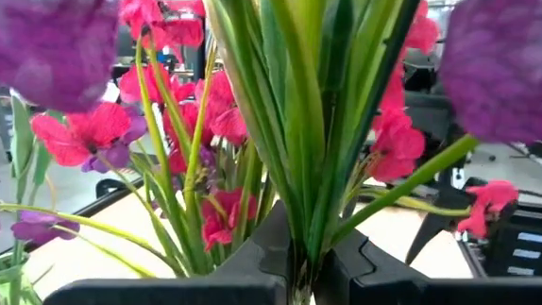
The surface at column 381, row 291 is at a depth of 4.5 cm.
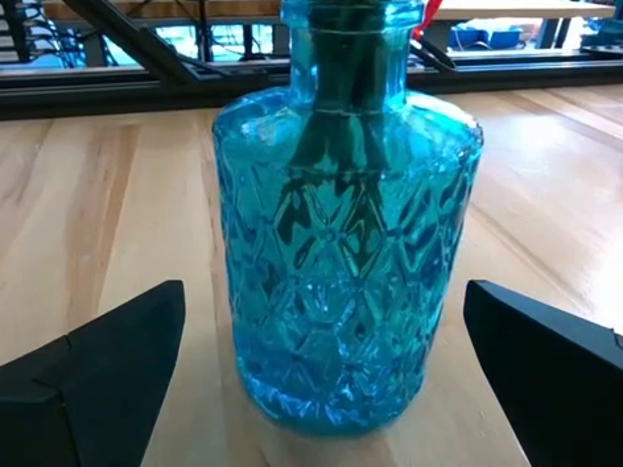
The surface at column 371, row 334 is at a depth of 10.2 cm.
